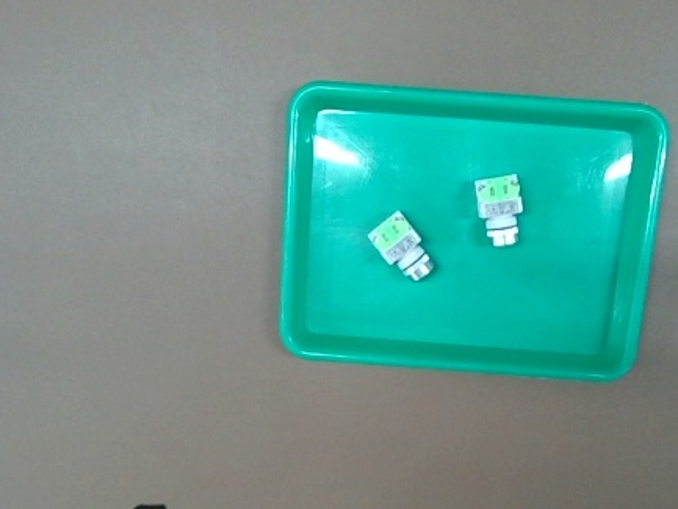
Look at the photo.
- Find the depth of the green tray at <351, 314>. [millimetres] A rough figure will do.
- It's about 597 millimetres away.
- Any idea how wide the green tray at <351, 314> is? [millimetres] A rough figure will do.
- Just about 339 millimetres.
